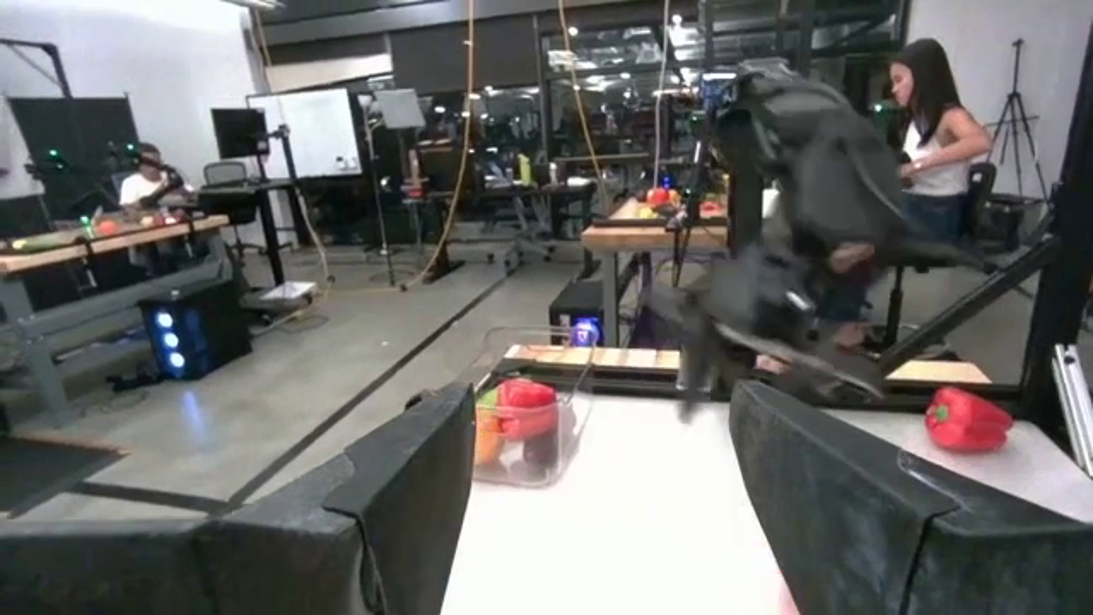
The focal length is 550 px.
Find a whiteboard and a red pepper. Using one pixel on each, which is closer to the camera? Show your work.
Whiteboard: at (313, 111), depth ≈ 439.8 cm
Red pepper: at (969, 424), depth ≈ 62.2 cm
Comparison: 62.2 < 439.8
Closer: red pepper
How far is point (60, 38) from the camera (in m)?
3.81
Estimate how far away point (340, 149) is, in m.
4.43
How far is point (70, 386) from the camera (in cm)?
297.7
